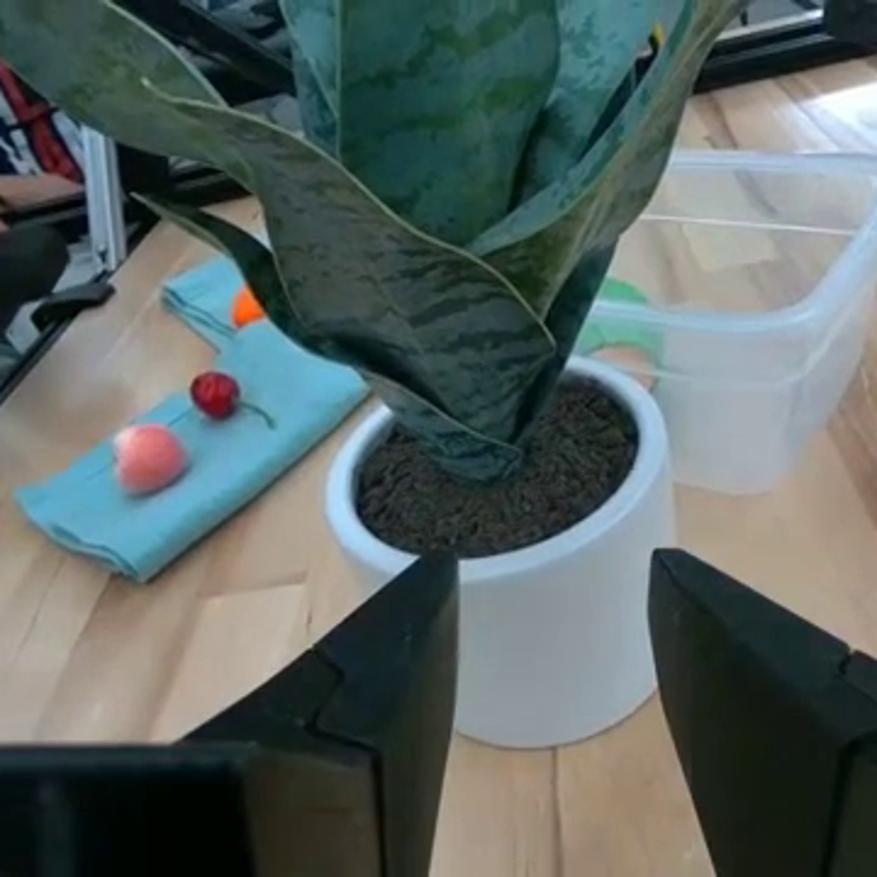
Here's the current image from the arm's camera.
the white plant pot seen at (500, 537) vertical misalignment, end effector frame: 4 centimetres down
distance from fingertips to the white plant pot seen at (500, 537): 10 centimetres
